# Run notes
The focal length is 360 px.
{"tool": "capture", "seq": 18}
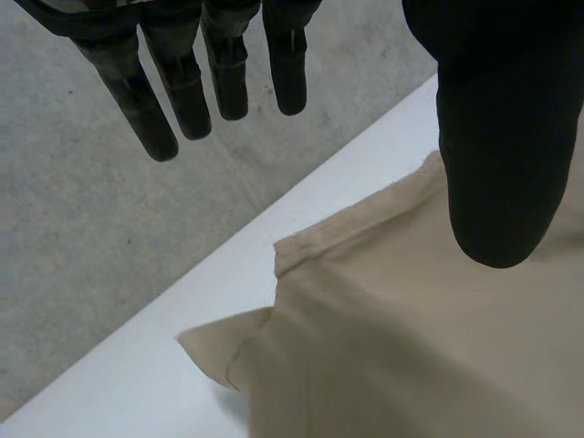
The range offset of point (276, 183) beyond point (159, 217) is 9.0cm.
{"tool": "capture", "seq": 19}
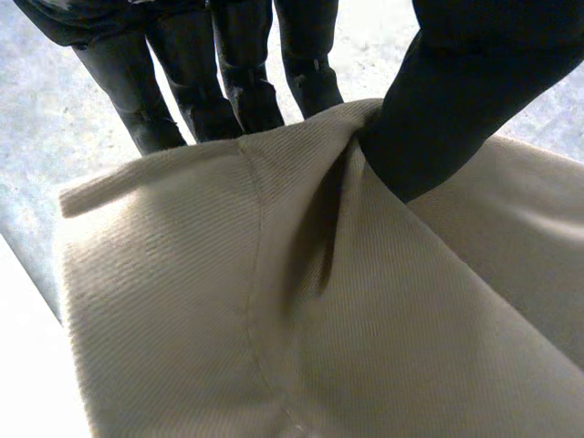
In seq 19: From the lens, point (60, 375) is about 63.1cm away.
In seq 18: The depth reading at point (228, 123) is 61.2cm.
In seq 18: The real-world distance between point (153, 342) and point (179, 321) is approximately 4.1cm.
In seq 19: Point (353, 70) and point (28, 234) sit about 78.8cm from each other.
